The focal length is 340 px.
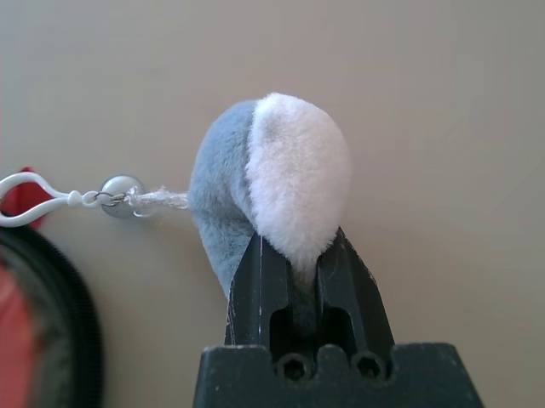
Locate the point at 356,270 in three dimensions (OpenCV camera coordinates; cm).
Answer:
(2.4, 1.8, 9.2)

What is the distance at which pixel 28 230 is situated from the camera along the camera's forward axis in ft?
0.499

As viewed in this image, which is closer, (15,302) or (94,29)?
(15,302)

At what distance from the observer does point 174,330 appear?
0.437ft

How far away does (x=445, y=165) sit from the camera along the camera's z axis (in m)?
0.178

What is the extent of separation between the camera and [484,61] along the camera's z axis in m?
0.218

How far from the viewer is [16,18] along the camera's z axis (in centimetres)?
21.5

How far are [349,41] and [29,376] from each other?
0.243 metres

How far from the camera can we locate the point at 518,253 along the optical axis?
0.511 ft

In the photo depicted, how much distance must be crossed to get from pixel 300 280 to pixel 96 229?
0.341 ft

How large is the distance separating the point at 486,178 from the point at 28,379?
0.732ft

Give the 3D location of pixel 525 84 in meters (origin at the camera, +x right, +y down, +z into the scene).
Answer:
(0.162, -0.075, 0.209)

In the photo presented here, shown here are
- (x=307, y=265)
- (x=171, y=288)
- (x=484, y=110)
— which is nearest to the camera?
(x=307, y=265)

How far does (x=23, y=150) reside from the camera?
0.557ft

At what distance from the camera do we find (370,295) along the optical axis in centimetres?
8.5

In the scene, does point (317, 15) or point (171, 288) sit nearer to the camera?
point (171, 288)

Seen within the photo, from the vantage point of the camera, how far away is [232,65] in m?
0.204

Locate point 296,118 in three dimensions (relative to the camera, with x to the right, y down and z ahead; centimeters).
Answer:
(0.9, -2.8, 11.0)

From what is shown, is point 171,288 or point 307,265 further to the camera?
point 171,288

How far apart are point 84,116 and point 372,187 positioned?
0.158m

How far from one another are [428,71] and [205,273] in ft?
0.604

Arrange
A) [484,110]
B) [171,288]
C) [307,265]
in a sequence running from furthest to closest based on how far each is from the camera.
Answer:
[484,110] → [171,288] → [307,265]

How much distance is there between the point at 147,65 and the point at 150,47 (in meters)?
0.016
